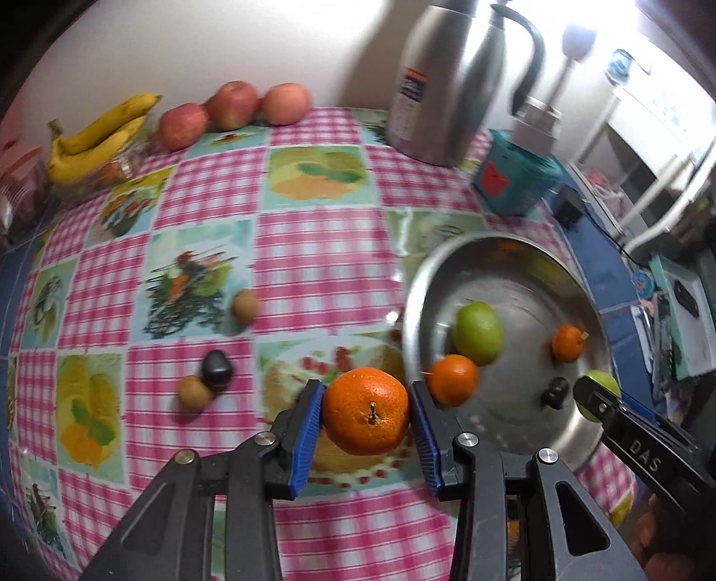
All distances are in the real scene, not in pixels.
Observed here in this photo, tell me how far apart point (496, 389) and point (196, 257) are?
0.281 metres

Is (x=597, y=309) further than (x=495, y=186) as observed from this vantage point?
No

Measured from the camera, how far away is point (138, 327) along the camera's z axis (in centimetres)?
17.6

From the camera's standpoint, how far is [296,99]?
27.1cm

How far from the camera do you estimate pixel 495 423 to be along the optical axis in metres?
0.187

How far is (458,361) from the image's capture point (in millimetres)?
173

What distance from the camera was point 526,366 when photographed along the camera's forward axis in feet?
0.692

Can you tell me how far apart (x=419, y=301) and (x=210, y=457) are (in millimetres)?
154

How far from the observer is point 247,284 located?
20.5 centimetres

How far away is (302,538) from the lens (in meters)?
0.136

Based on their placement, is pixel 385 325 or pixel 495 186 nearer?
pixel 385 325

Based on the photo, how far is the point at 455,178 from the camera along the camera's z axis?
29.9 centimetres

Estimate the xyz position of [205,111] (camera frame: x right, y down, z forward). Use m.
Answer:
(-0.221, -0.286, 0.258)

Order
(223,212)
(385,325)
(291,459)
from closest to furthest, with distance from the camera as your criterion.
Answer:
(291,459), (385,325), (223,212)

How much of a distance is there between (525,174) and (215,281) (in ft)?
1.023

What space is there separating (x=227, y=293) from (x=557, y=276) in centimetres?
31.0

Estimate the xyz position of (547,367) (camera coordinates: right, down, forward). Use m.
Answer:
(0.173, 0.049, 0.213)

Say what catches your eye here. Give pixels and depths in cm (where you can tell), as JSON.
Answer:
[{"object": "teal box", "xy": [515, 179], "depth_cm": 23.4}, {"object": "steel bowl", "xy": [533, 250], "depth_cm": 22.9}, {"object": "dark fruit", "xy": [555, 392], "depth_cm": 18.4}, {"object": "steel thermos jug", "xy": [441, 81]}, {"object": "orange mandarin", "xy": [366, 410], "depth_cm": 9.4}]
